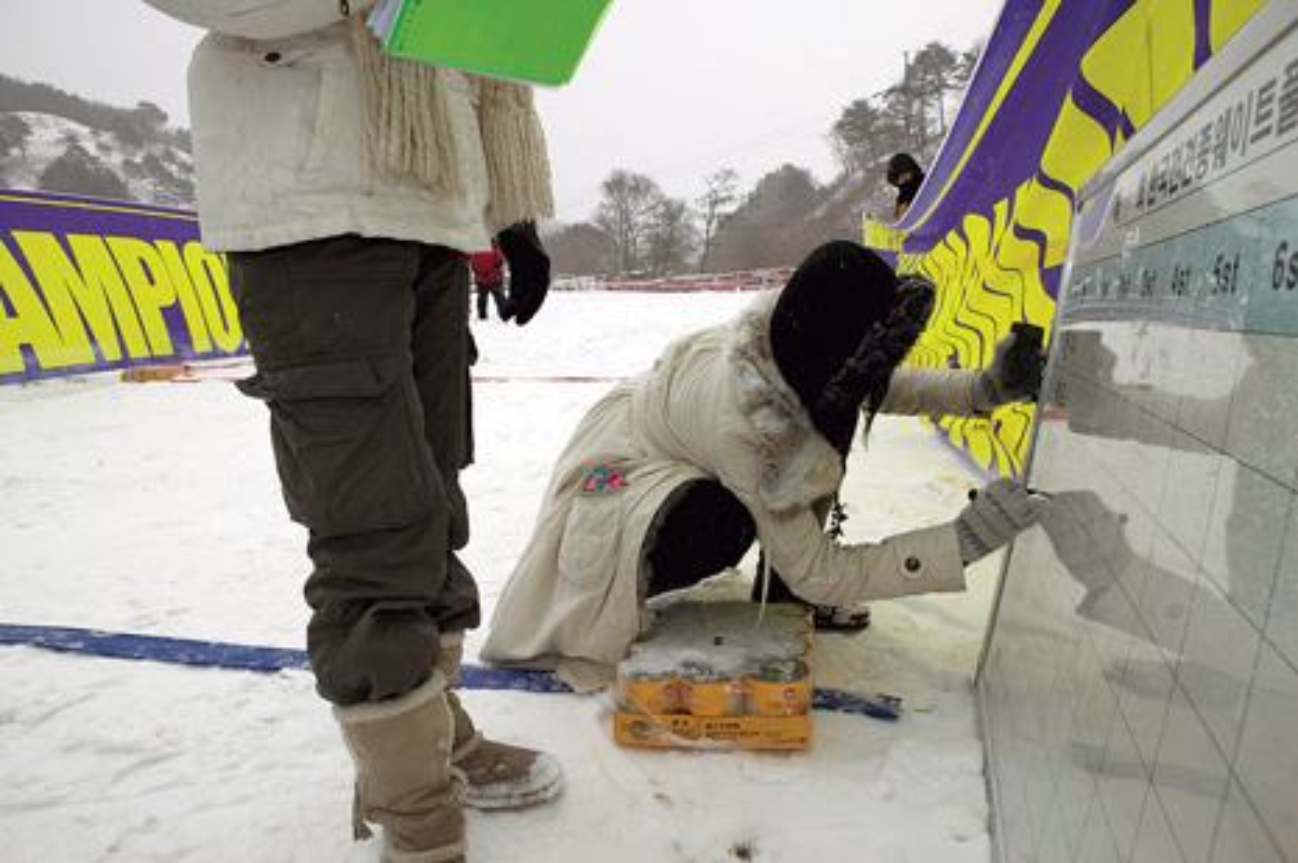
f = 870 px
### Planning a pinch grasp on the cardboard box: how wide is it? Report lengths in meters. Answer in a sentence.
The span of the cardboard box from edge to edge is 0.24 m.

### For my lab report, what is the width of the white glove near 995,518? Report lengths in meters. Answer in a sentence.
Measured across, the white glove near 995,518 comes to 0.09 m.

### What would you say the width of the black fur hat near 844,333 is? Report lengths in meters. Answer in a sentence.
The black fur hat near 844,333 has a width of 0.23 m.

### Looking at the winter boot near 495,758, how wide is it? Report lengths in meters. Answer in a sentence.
In reality, the winter boot near 495,758 is 0.12 m wide.

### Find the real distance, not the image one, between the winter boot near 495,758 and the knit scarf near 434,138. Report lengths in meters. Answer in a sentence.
The 3D distance between the winter boot near 495,758 and the knit scarf near 434,138 comes to 0.93 m.

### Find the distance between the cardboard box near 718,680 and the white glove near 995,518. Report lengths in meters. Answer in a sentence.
The real-world distance between the cardboard box near 718,680 and the white glove near 995,518 is approximately 0.53 m.

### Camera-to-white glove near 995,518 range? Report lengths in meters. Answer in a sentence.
Measured from the camera, the white glove near 995,518 is 1.36 m away.

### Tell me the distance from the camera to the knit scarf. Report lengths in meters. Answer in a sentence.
The knit scarf appears at a camera distance of 1.09 m.

